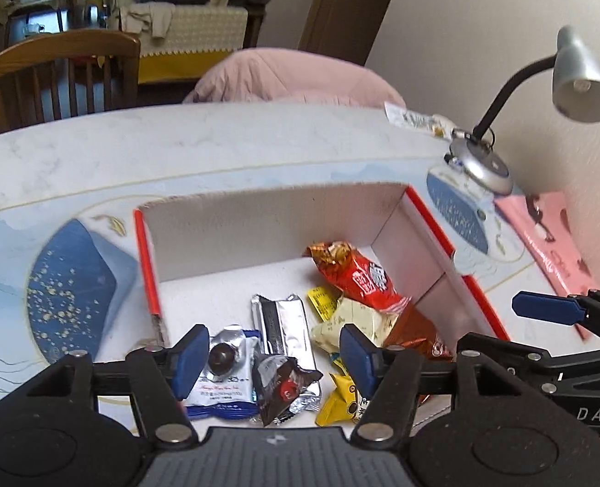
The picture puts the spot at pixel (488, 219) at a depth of 0.577 metres.
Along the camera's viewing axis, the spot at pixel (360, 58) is 2.300 metres out.
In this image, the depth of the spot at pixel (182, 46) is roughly 1.562 metres.
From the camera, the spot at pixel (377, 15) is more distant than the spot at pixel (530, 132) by 1.347 metres.
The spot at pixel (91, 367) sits 0.077 metres from the camera.
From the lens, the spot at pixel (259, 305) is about 0.315 metres away.
